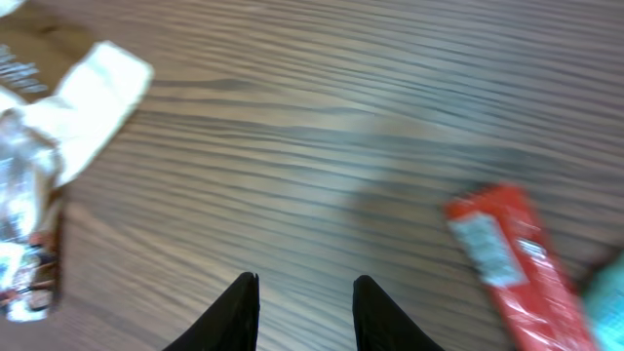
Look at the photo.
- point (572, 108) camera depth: 6 in
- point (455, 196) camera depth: 7 in
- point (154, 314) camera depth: 9 in
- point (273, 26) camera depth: 7 in
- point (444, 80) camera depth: 7 in
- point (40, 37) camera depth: 8 in
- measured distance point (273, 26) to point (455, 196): 6 in
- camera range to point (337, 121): 7 in
